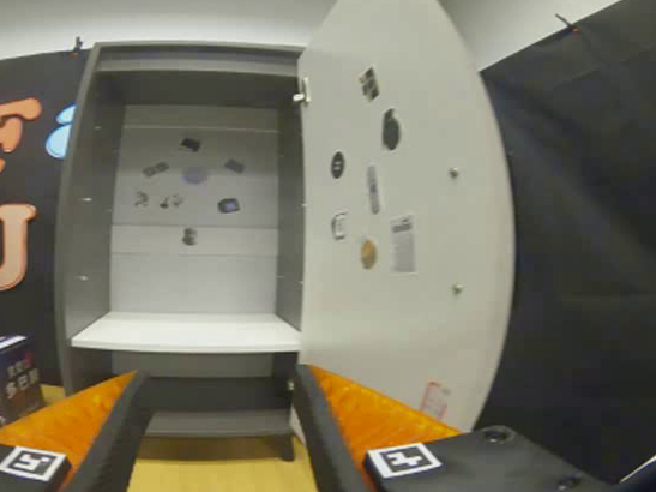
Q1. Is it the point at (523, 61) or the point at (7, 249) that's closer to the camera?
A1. the point at (7, 249)

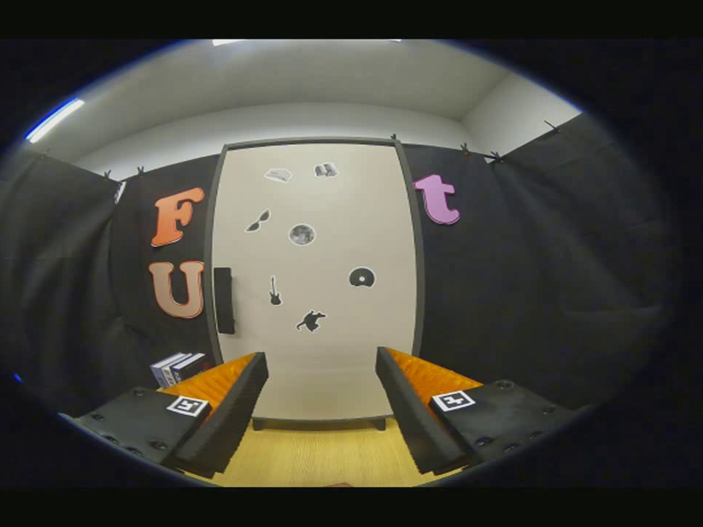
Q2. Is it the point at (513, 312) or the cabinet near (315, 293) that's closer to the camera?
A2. the cabinet near (315, 293)

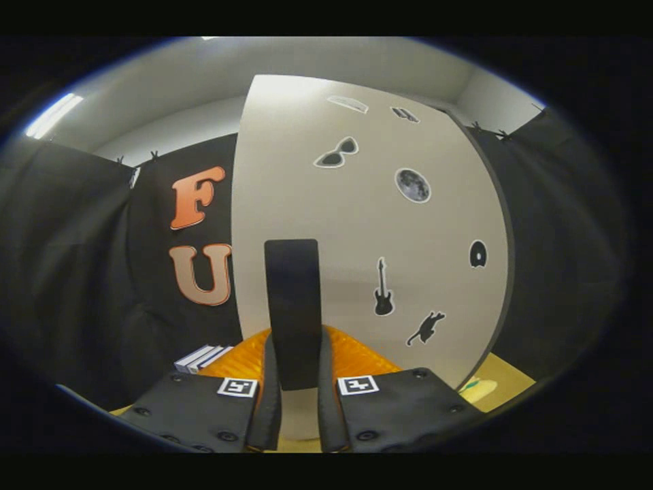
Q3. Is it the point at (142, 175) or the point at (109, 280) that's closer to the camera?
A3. the point at (109, 280)

